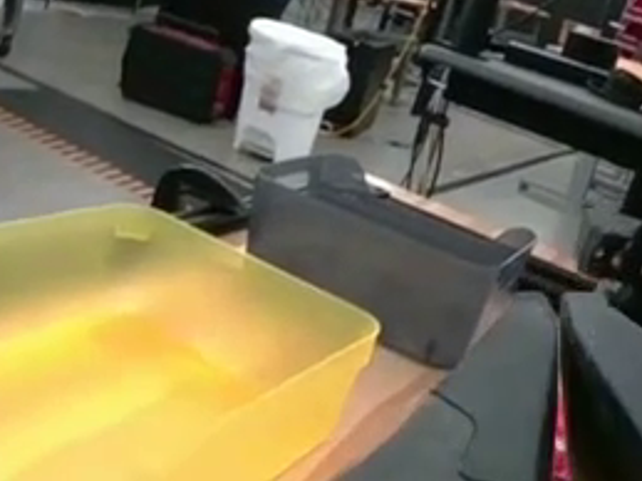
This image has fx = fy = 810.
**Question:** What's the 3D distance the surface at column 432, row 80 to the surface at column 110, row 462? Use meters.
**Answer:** ~0.862 m.

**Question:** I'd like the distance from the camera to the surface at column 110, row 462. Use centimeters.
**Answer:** ~39.8 cm.

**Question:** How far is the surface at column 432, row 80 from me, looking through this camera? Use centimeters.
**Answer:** ~115.2 cm.

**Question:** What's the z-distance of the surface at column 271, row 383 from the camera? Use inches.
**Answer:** ~18.7 in.

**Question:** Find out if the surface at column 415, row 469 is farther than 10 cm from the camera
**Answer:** No.

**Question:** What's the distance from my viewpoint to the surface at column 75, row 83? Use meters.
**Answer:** ~4.359 m.

